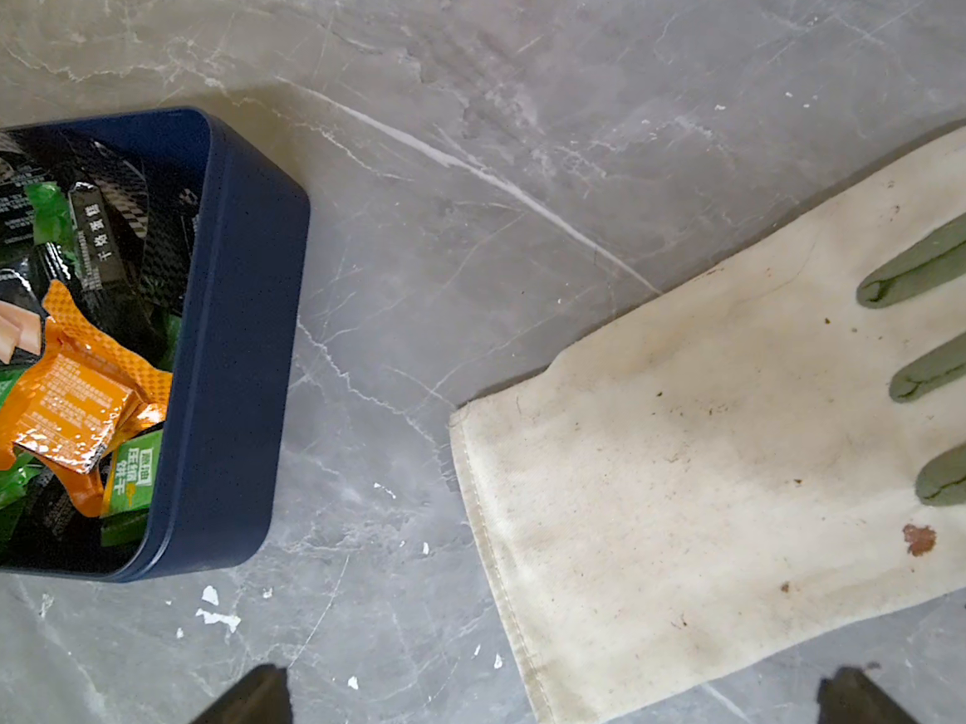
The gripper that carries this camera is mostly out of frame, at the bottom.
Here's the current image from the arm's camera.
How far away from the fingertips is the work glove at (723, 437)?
14.3 cm.
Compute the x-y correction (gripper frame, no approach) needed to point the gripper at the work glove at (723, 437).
Right by 6.8 cm, down by 2.8 cm.
